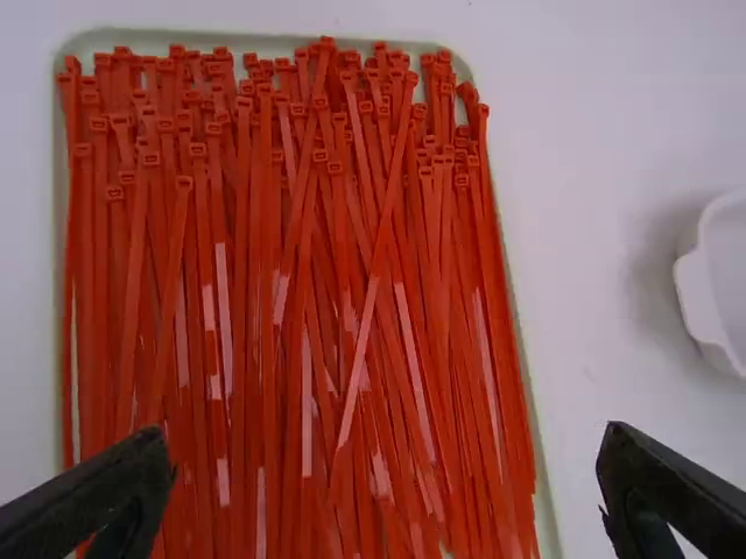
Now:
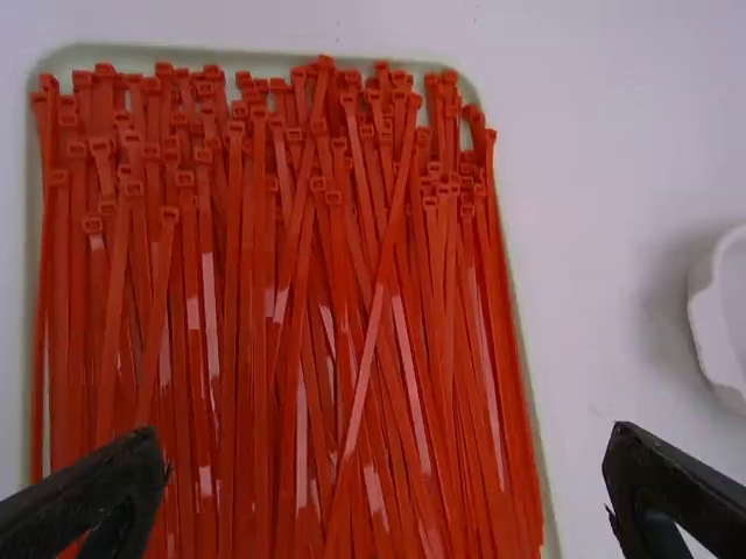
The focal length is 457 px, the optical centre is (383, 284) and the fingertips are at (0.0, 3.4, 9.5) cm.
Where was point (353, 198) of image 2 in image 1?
[353, 168]
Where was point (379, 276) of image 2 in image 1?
[378, 242]
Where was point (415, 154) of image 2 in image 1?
[412, 127]
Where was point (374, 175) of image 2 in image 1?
[373, 147]
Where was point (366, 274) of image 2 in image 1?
[366, 238]
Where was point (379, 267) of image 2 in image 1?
[378, 233]
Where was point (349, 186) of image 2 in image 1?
[349, 158]
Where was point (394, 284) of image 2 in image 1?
[393, 250]
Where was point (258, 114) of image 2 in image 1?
[264, 91]
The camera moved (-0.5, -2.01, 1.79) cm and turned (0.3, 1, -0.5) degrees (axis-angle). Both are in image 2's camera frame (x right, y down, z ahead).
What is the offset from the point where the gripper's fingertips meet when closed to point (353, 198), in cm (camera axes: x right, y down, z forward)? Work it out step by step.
Same point in image 1: (353, 168)
Lens distortion: small
Corrected for the turn = (353, 168) rotated by (-0.3, -1, 0.5) degrees = (346, 170)
Shift in y = 170 - 198 = -28 px
Pixels from centre = 170 - 284 = -114 px
Depth = (focal length · move down - pixels from centre · move ahead) / shift = (457 · (-2.01) - (-114) · 1.79) / (-28) = (-918.57 - (-204.06)) / (-28) = -714.51 / (-28) = 25.5 cm
Right of the camera = (x - centre x) · depth / focal length = (353 - 383) · 25.5 / 457 = -1.7 cm
Down from the camera = (y - centre y) · depth / focal length = (198 - 284) · 25.5 / 457 = -4.8 cm
From the fingertips = (right, down, depth) - fingertips = (-1.7, -4.8, 25.5) - (0.0, 3.4, 9.5) = (-1.7, -8.2, 16.0) cm
Would closing now pinch that exact spot? no
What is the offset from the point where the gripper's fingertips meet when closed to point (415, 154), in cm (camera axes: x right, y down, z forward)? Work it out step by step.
Same point in image 1: (412, 127)
Lens distortion: small
Corrected for the turn = (412, 127) rotated by (-0.3, -1, 0.5) degrees = (405, 130)
Shift in y = 130 - 154 = -24 px
Pixels from centre = 130 - 284 = -154 px
Depth = (focal length · move down - pixels from centre · move ahead) / shift = (457 · (-2.01) - (-154) · 1.79) / (-24) = (-918.57 - (-275.66)) / (-24) = -642.91 / (-24) = 26.8 cm
Right of the camera = (x - centre x) · depth / focal length = (415 - 383) · 26.8 / 457 = 1.9 cm
Down from the camera = (y - centre y) · depth / focal length = (154 - 284) · 26.8 / 457 = -7.6 cm
From the fingertips = (right, down, depth) - fingertips = (1.9, -7.6, 26.8) - (0.0, 3.4, 9.5) = (1.9, -11.0, 17.3) cm
Would closing now pinch that exact spot? no
